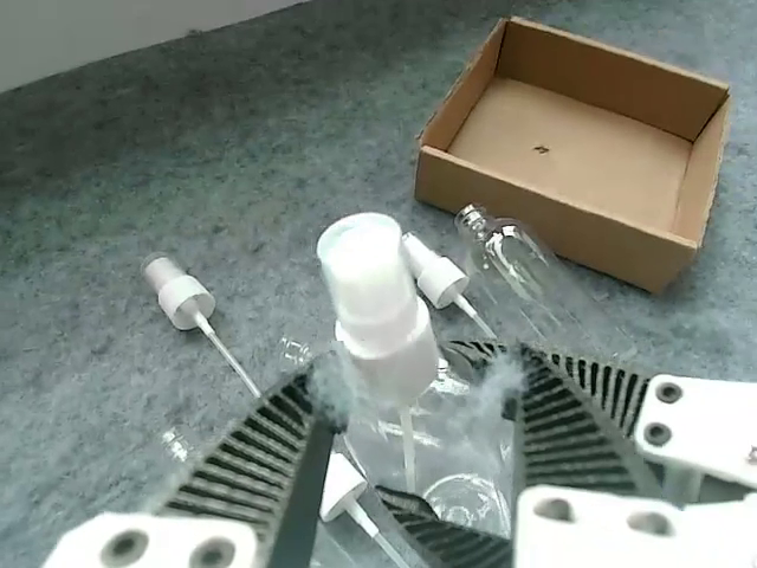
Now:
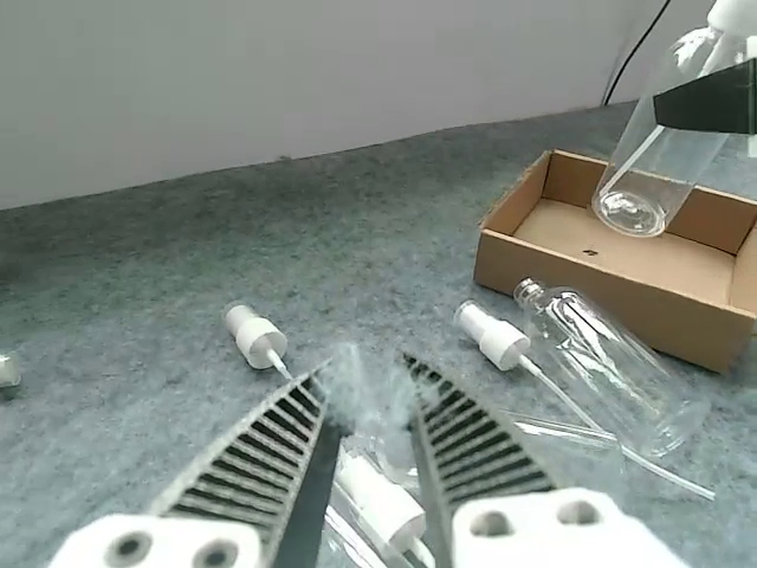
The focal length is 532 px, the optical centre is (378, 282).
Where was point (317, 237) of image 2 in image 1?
[241, 148]
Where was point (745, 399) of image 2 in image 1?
[674, 321]
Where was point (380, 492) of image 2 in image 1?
hidden
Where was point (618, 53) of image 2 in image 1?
out of view
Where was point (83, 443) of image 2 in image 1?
[15, 432]
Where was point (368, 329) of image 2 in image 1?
[301, 269]
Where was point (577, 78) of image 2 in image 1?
out of view
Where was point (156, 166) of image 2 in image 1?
[39, 61]
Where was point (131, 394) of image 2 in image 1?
[56, 371]
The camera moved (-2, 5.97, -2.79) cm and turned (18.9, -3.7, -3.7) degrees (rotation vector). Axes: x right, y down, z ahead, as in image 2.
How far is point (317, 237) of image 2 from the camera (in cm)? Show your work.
In image 1: (241, 148)
Lens distortion: small
With the camera's turn undone = (241, 148) rotated by (-18.9, 3.7, 3.7) degrees = (284, 320)
Shift in y = 320 - 237 = 83 px
Pixels from centre = 320 - 282 = 38 px
Depth = (focal length × move down - pixels from centre × move ahead) / shift = (532 × 5.97 - 38 × (-2.79)) / 83 = (3176.04 - (-106.02)) / 83 = 3282.06 / 83 = 39.5 cm
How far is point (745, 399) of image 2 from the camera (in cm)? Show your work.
In image 1: (674, 321)
Lens distortion: small
With the camera's turn undone = (674, 321) rotated by (-18.9, 3.7, 3.7) degrees = (742, 539)
Shift in y = 539 - 399 = 140 px
Pixels from centre = 539 - 282 = 257 px
Depth = (focal length × move down - pixels from centre × move ahead) / shift = (532 × 5.97 - 257 × (-2.79)) / 140 = (3176.04 - (-717.03)) / 140 = 3893.07 / 140 = 27.8 cm
